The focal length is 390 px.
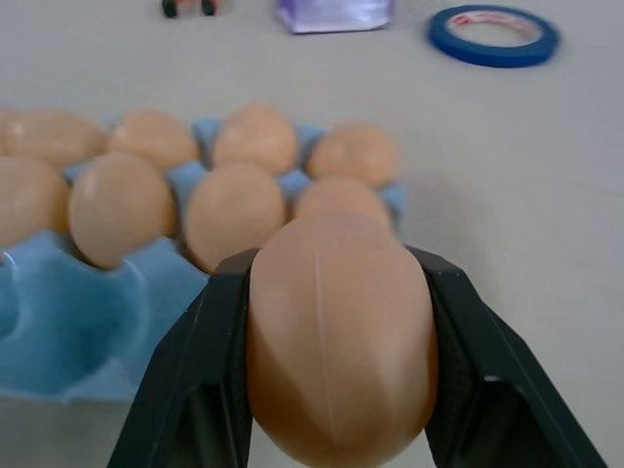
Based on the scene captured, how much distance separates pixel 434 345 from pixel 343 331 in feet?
0.057

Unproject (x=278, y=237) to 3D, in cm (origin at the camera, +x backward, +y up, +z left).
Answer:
(-7.8, -0.1, 0.6)

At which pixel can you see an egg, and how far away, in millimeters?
(336, 332), 63 millimeters

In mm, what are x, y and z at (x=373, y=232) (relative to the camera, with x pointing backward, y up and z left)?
(-76, 0, -13)

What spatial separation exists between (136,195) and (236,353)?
0.294 ft

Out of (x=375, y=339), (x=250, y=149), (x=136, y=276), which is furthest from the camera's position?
(x=250, y=149)

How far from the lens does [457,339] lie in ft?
0.200

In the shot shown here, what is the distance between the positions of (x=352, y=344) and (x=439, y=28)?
0.379 meters

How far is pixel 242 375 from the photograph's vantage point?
6.3 centimetres

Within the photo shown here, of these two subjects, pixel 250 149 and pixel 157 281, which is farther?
pixel 250 149

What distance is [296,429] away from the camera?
6.4 centimetres

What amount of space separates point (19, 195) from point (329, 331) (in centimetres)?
13.3

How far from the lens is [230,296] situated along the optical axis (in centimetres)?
6.7

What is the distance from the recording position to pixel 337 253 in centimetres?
7.0

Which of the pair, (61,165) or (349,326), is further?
(61,165)

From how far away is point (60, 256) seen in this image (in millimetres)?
124

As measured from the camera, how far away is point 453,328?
6.3 centimetres

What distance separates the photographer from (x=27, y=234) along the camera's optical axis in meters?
0.132
